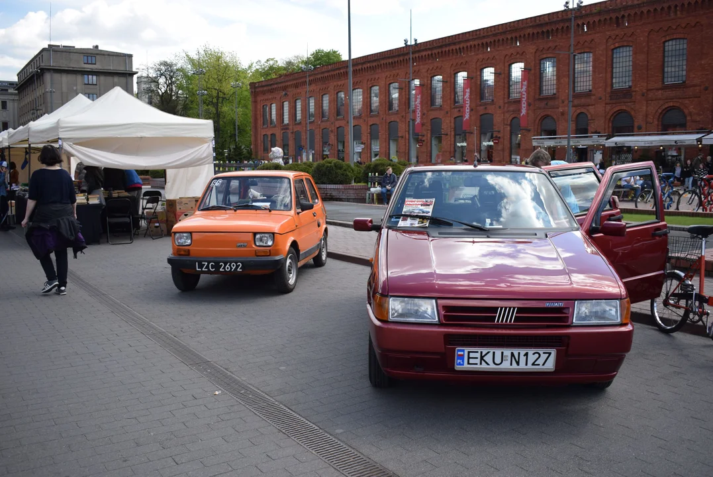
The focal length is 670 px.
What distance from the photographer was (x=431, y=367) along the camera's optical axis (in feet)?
14.6

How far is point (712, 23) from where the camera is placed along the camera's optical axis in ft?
132

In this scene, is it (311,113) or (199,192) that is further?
(311,113)

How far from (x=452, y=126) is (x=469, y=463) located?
56.0 metres

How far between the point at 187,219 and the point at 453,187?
4792 millimetres

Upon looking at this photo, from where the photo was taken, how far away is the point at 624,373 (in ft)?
18.6

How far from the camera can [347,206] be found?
27.5 metres

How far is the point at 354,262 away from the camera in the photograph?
12.7 metres

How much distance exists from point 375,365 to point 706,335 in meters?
3.87

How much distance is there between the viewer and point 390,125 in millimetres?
66312

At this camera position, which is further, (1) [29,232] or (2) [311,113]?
(2) [311,113]

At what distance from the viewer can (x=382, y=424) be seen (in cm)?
455

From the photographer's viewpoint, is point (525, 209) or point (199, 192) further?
point (199, 192)

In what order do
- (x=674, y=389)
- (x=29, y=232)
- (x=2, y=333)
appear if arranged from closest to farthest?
1. (x=674, y=389)
2. (x=2, y=333)
3. (x=29, y=232)

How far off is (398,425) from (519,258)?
1466 mm

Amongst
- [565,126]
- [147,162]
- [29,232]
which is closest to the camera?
[29,232]

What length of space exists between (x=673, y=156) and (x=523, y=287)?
43127 millimetres

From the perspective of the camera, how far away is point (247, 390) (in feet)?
17.4

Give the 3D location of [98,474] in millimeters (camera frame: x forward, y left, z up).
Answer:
(3787, 1454, -1329)

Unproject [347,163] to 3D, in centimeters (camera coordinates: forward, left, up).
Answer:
(3291, 45, 364)

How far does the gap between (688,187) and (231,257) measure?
30645 millimetres

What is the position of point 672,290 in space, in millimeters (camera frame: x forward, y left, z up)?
(7043, -3313, -544)

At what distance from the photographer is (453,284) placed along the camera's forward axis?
4.48 m
